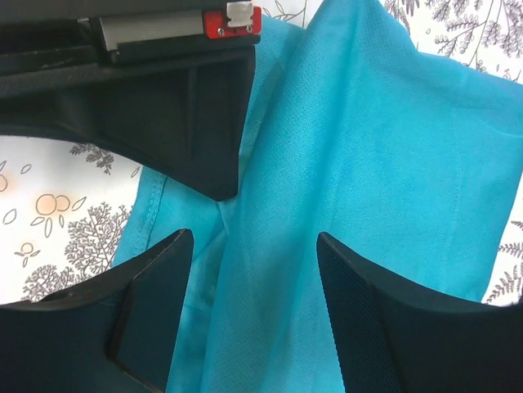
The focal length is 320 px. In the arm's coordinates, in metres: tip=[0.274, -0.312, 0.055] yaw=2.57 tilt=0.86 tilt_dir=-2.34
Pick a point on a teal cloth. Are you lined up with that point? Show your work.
Teal cloth: at (382, 145)
Where the gripper would land, going straight down: (250, 237)
Offset right in the picture ~ 0.072 m
Offset up in the picture ~ 0.047 m
Picture right, in the arm's axes = (cos(yaw), sin(yaw)) = (cos(2.57), sin(2.57)) = (-0.841, 0.541)
Picture up, in the arm's axes = (-sin(yaw), cos(yaw)) = (-0.541, -0.841)
Move = offset right * picture right + offset up * picture up = 0.072 * (-0.841, 0.541) + 0.047 * (-0.541, -0.841) = (-0.086, -0.001) m
New position = tip + move = (0.274, -0.312) + (-0.086, -0.001) = (0.188, -0.313) m
Length of the move = sqrt((-0.086)**2 + (-0.001)**2) = 0.086 m
Lined up (within 0.02 m)? 0.086 >= 0.02, so no
